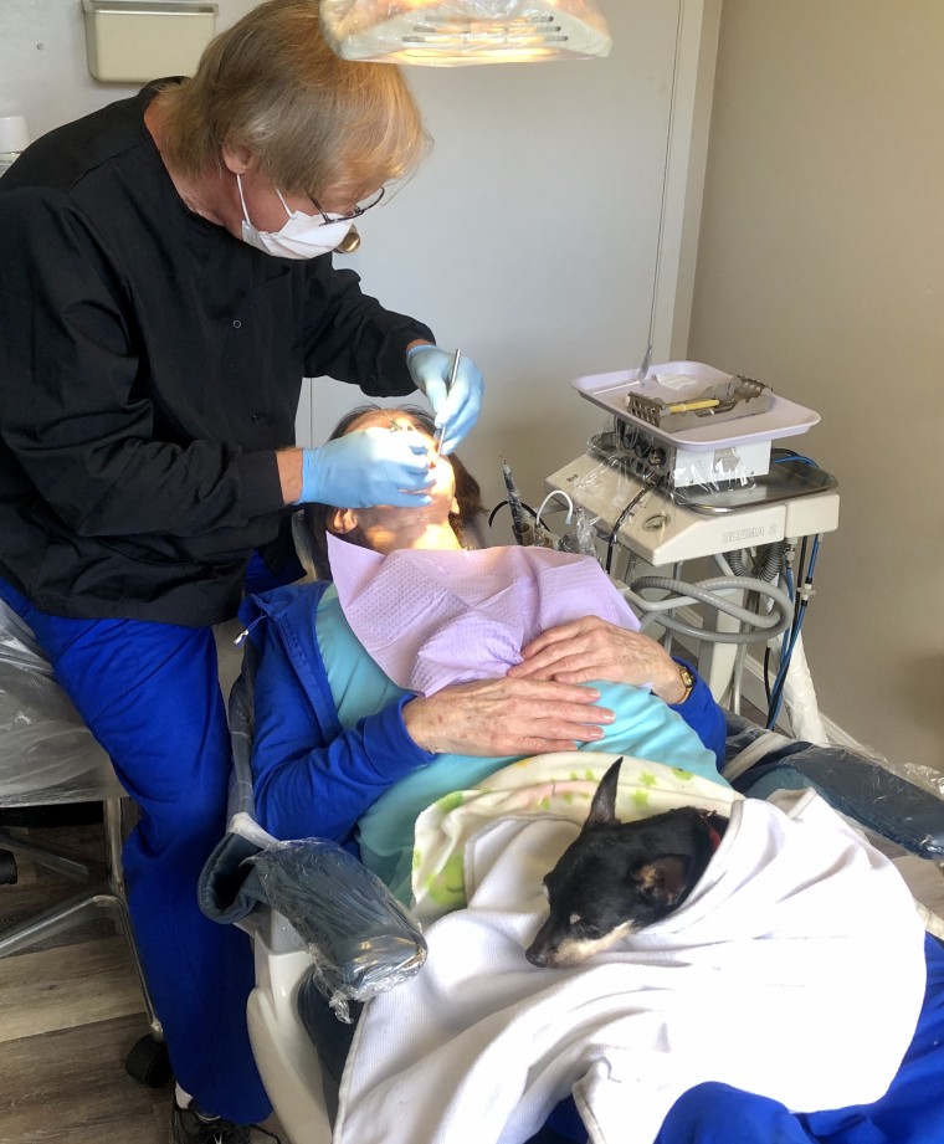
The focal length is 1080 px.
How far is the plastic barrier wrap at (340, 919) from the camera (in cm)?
101.5
